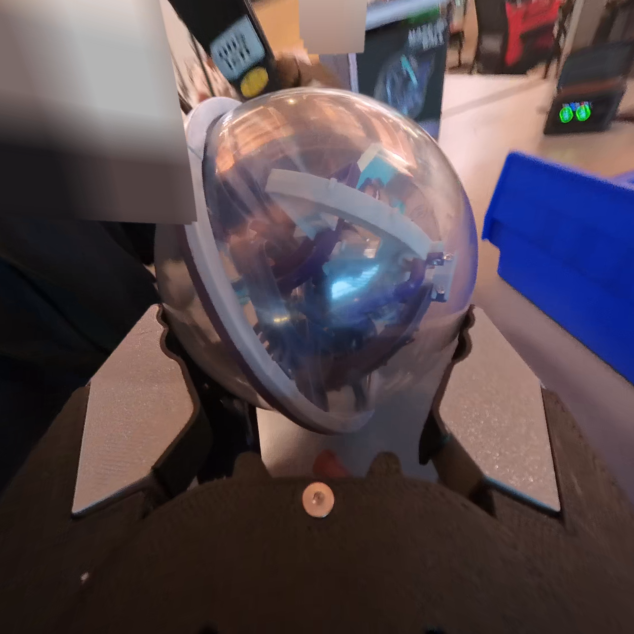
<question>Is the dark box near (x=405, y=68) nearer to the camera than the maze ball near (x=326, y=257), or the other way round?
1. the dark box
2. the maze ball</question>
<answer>2. the maze ball</answer>
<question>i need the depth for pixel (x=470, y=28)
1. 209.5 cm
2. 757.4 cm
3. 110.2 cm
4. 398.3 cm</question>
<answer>4. 398.3 cm</answer>
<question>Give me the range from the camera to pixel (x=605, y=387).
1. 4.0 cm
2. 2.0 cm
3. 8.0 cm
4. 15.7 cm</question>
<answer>4. 15.7 cm</answer>
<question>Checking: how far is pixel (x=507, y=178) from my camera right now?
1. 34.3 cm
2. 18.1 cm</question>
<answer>2. 18.1 cm</answer>
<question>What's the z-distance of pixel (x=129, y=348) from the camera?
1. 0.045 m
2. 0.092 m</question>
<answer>2. 0.092 m</answer>
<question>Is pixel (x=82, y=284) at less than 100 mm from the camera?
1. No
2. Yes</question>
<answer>1. No</answer>
